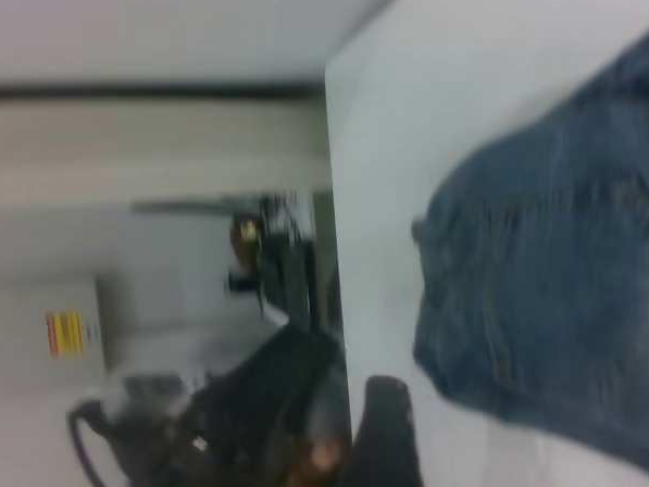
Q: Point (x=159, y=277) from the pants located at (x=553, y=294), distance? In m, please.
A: It's about 2.979 m.
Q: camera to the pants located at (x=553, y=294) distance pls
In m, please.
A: I'd estimate 0.361 m.
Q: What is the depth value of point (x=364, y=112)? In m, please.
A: It's roughly 0.780 m from the lens.
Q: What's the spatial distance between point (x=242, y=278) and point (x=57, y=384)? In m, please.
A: Best guess: 0.969 m.
